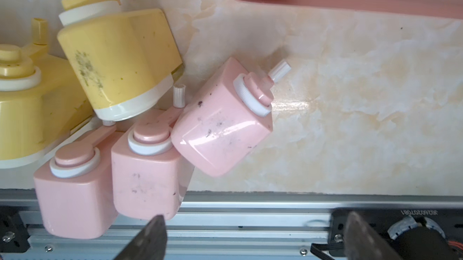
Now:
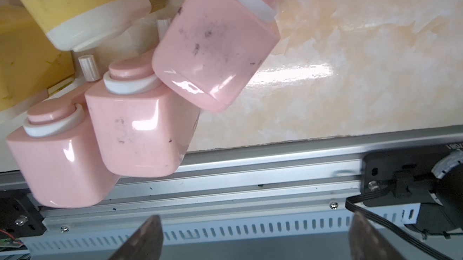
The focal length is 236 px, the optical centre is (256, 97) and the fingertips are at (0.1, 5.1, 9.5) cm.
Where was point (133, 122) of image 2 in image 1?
[147, 177]
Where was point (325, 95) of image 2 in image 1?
[305, 158]
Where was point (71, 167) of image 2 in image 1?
[85, 205]
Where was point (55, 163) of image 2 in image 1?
[71, 201]
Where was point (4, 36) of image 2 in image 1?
[50, 93]
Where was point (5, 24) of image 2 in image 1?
[51, 82]
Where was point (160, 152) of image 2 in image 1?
[164, 202]
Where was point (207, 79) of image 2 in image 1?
[213, 155]
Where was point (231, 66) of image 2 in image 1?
[233, 148]
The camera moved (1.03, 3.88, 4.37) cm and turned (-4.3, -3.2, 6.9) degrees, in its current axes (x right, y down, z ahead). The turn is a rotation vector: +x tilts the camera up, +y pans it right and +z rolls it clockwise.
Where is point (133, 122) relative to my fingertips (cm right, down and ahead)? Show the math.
In image 1: (147, 177)
Lens distortion: small, but non-square pixels can throw off triangulation
Depth ≈ 15.2 cm
Right of the camera = (x − centre x) × depth / focal length = (133 − 256) × 15.2 / 236 = -7.9 cm
Down from the camera = (y − centre y) × depth / focal length = (122 − 97) × 15.2 / 236 = 1.6 cm
Offset = (right, down, depth) − fingertips = (-7.9, 1.6, 15.2) − (0.1, 5.1, 9.5) = (-8.0, -3.5, 5.7) cm
Between the fingers? no
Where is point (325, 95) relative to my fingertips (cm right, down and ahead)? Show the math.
In image 1: (305, 158)
Lens distortion: small, but non-square pixels can throw off triangulation
Depth ≈ 22.9 cm
Right of the camera = (x − centre x) × depth / focal length = (325 − 256) × 22.9 / 236 = 6.7 cm
Down from the camera = (y − centre y) × depth / focal length = (95 − 97) × 22.9 / 236 = -0.2 cm
Offset = (right, down, depth) − fingertips = (6.7, -0.2, 22.9) − (0.1, 5.1, 9.5) = (6.6, -5.3, 13.4) cm
Between the fingers? no
